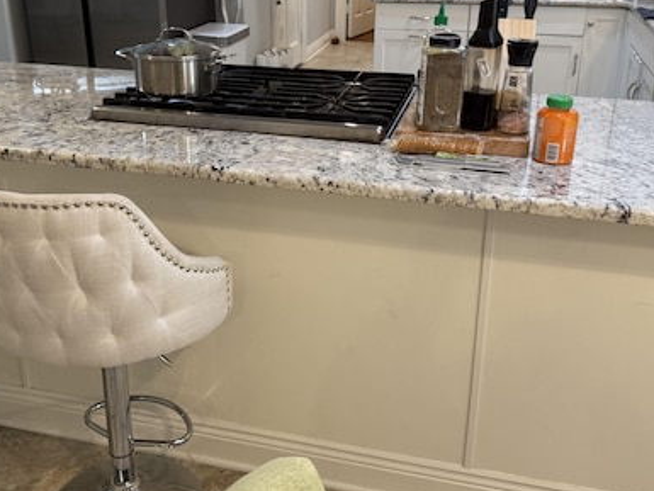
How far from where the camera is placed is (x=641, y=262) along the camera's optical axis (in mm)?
1653

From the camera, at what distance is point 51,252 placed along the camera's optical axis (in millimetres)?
1409

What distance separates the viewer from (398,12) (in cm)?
421

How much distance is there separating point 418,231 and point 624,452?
27.2 inches

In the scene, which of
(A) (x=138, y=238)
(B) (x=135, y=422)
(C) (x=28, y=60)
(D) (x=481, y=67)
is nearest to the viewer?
(A) (x=138, y=238)

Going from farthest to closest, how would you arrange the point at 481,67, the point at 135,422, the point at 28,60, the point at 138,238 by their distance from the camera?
1. the point at 28,60
2. the point at 135,422
3. the point at 481,67
4. the point at 138,238

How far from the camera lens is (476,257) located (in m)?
1.74

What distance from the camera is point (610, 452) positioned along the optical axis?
186cm

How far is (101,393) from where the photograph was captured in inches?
85.3

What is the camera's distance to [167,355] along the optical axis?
6.73 ft

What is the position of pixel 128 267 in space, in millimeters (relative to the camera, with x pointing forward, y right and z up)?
(1451, -375, -41)

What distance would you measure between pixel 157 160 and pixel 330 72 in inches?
33.4

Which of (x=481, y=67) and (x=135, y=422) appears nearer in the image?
(x=481, y=67)

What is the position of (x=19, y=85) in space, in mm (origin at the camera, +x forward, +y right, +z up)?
(2252, -924, 479)

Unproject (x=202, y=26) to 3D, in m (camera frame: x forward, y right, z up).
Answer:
(4.46, -0.73, 1.29)

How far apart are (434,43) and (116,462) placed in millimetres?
1229

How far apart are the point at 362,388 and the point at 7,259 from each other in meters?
0.91

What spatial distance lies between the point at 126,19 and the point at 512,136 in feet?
9.15

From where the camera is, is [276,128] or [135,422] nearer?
[276,128]

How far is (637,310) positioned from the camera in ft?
5.57

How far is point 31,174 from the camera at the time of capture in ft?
6.23

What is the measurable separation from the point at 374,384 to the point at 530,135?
70 cm

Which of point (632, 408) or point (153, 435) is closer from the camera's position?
point (632, 408)
